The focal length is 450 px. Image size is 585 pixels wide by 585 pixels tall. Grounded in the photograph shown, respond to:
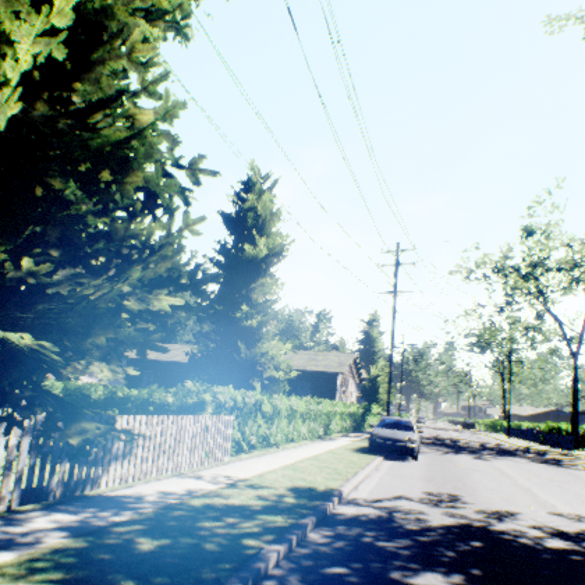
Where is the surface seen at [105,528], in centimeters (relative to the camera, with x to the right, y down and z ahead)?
(-226, 285, 490)

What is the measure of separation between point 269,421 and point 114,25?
12928mm

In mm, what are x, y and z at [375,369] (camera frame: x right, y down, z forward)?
(9478, 9295, 52038)

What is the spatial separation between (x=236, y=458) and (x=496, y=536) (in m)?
7.02

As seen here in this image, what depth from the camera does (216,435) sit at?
1114 centimetres

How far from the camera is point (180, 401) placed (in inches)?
411

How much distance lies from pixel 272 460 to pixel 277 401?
4011 mm

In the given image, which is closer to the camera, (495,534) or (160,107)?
(160,107)

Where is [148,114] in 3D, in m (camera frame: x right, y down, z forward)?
(-2.00, -2.38, 6.29)

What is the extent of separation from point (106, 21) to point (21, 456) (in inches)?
231

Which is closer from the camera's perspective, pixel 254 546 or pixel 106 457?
pixel 254 546

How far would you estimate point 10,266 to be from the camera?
461 cm

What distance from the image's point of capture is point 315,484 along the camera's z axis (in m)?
9.42

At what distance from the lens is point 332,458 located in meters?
14.4

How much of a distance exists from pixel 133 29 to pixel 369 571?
24.6ft

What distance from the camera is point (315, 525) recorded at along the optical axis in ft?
21.3

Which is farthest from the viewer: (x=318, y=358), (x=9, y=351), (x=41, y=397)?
(x=318, y=358)

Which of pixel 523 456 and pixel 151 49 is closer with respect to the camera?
pixel 151 49

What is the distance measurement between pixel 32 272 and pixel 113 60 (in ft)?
10.8

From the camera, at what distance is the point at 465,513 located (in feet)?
28.2

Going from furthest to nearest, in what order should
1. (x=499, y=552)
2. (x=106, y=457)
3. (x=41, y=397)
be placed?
1. (x=106, y=457)
2. (x=499, y=552)
3. (x=41, y=397)

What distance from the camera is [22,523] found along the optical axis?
477 centimetres

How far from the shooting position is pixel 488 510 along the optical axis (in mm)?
9075
